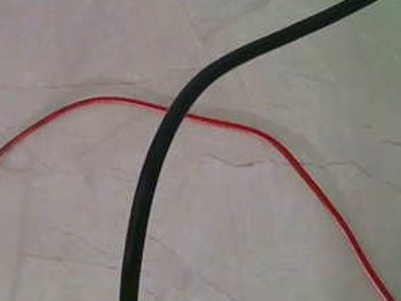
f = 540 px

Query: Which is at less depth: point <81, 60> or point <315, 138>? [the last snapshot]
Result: point <315, 138>
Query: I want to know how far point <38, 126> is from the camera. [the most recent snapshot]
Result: 30.5 cm
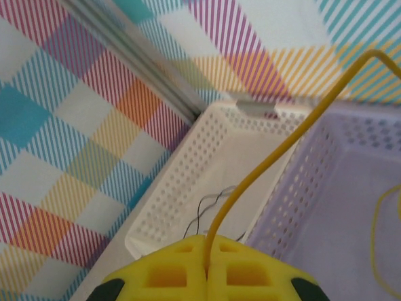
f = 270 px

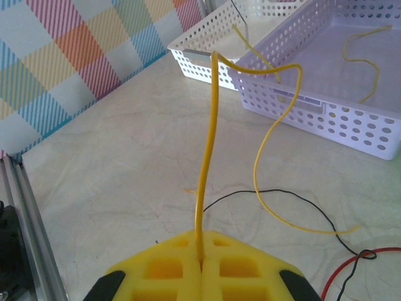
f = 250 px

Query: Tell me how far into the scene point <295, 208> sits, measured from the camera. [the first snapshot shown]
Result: 25.3 cm
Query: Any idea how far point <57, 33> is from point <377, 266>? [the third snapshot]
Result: 72.5 cm
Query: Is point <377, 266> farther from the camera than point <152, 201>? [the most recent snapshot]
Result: no
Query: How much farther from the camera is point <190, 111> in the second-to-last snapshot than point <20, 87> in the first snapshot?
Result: 37.1 cm
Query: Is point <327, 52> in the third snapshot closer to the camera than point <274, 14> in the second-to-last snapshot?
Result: no
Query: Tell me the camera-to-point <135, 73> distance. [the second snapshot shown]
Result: 60.4 cm
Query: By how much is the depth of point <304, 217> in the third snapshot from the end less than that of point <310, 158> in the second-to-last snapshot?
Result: 7.9 cm
